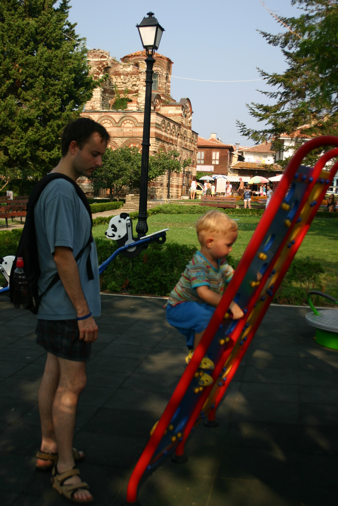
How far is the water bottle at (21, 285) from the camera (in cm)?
230.9
